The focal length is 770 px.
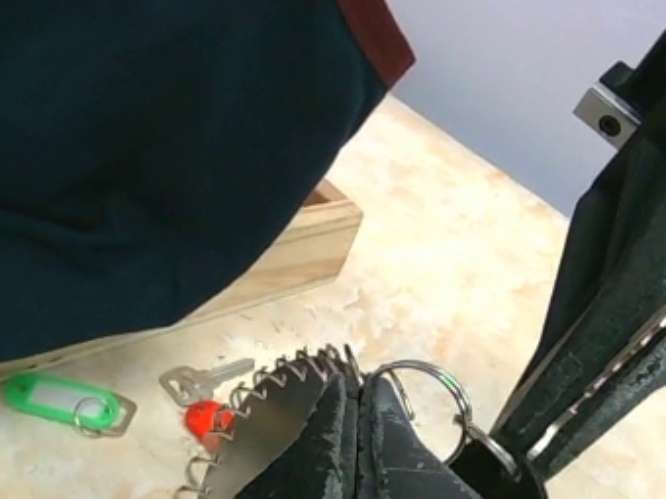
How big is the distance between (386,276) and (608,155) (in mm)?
327

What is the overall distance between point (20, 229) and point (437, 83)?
1.940 feet

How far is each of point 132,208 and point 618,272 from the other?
0.746 feet

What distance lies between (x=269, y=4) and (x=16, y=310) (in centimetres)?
14.9

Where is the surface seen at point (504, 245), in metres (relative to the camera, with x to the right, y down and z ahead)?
(0.135, -0.003, 0.600)

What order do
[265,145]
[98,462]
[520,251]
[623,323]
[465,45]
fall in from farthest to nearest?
[465,45]
[520,251]
[98,462]
[265,145]
[623,323]

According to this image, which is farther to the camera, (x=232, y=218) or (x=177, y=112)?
(x=232, y=218)

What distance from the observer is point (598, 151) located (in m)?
0.73

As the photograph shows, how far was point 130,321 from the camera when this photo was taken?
313mm

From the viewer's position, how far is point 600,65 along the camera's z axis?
0.71 meters

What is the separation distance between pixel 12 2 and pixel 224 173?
0.10 metres

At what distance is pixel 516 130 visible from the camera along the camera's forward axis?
0.78 meters

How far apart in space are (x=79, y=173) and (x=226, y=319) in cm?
14.0

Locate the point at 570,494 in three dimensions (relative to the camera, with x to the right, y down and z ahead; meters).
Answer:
(0.127, 0.130, 0.396)

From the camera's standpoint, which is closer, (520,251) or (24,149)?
(24,149)

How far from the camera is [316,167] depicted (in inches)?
12.19

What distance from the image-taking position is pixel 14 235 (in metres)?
0.32

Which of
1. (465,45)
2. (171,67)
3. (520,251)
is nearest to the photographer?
(171,67)

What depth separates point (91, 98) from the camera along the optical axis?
0.28 meters

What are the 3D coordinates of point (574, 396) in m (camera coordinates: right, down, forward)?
(0.045, 0.027, 0.140)

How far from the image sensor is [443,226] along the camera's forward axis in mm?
591

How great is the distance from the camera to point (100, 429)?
333 millimetres
